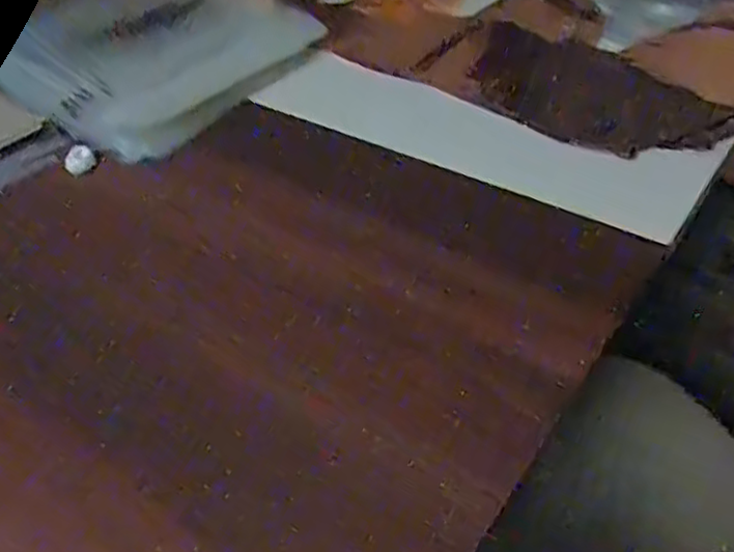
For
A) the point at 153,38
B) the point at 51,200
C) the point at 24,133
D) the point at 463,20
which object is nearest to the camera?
the point at 51,200

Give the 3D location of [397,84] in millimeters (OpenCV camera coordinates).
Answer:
(26, -165, 606)

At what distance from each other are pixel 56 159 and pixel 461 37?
1.312 ft

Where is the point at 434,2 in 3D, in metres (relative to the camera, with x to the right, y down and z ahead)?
(0.067, -0.268, 0.688)

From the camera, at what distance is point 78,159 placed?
1.686 ft

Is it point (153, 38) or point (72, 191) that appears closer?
point (72, 191)

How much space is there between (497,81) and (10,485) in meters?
0.573

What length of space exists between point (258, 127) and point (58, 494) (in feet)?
0.991

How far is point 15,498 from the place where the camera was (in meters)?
0.323

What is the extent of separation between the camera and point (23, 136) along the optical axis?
547 mm

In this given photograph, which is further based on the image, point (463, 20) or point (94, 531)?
point (463, 20)

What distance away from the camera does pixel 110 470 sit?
338mm

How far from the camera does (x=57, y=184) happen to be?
506mm

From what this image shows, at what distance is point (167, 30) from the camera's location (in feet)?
2.472

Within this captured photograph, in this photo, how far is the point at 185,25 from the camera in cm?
74.5

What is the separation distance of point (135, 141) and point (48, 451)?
263 millimetres

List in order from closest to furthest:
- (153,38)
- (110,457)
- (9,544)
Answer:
(9,544) < (110,457) < (153,38)

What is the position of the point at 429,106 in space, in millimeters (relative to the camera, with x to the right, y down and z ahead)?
(54, -145, 599)

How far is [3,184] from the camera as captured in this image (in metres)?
0.510

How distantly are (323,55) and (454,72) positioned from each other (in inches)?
6.38

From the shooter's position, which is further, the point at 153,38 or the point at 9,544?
the point at 153,38

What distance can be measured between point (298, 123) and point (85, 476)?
0.305 metres

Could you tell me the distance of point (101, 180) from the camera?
0.505m
